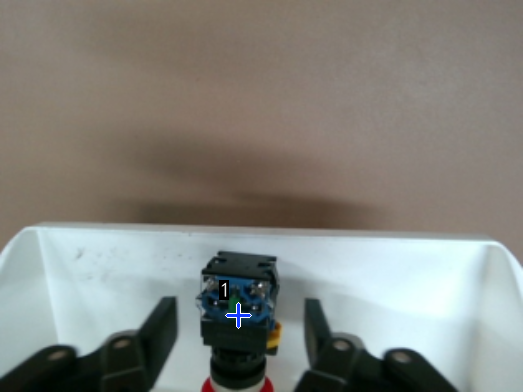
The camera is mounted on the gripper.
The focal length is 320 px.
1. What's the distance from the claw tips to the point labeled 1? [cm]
1.6 cm.
